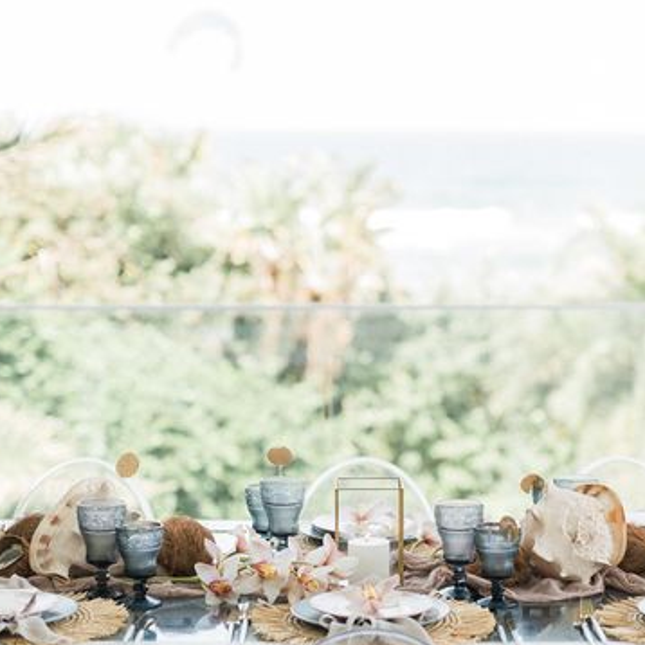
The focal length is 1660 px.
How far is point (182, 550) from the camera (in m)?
2.592
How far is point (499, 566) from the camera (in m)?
2.439
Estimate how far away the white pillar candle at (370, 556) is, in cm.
257.8
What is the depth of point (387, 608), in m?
2.354
